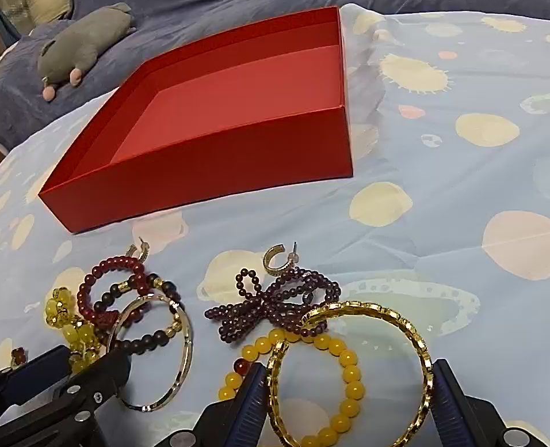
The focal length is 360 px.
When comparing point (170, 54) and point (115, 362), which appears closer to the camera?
point (115, 362)

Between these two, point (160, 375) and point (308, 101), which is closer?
point (160, 375)

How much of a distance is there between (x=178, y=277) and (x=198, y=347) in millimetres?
49

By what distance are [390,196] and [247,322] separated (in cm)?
10.3

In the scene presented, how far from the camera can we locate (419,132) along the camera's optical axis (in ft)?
0.733

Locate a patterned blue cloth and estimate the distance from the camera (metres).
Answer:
(548, 240), 0.143 metres

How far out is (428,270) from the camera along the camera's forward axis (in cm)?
15.5

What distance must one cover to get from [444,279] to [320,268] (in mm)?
61

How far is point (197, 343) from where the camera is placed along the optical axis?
6.69 inches

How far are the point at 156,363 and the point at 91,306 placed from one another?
0.077m

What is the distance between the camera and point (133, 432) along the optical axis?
147 mm

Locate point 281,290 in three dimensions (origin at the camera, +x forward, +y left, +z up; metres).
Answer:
(0.172, -0.003, -0.032)

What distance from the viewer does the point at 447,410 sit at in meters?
0.080

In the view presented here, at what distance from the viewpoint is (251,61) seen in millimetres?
392

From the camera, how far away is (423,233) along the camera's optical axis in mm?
170

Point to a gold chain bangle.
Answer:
(353,385)

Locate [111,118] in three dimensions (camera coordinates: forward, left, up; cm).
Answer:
(34.1, 17.7, 11.4)

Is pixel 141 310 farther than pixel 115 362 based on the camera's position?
Yes

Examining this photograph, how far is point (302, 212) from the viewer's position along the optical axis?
20.4cm
